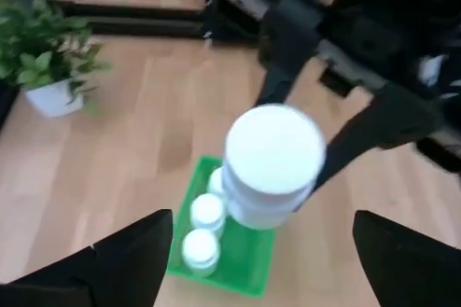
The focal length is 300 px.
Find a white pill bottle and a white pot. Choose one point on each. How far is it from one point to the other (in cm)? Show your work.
White pill bottle: pixel (275, 146), depth ≈ 11.0 cm
White pot: pixel (49, 97), depth ≈ 43.7 cm
Gap across the image ≈ 30.4 cm
Depth gap = 43.7 - 11.0 = 32.7 cm
Distance = √(gap across the image² + depth gap²) = √(30.4² + 32.7²) = 44.6 cm
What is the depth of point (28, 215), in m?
0.398
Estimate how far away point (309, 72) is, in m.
0.576
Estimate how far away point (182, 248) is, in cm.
31.7
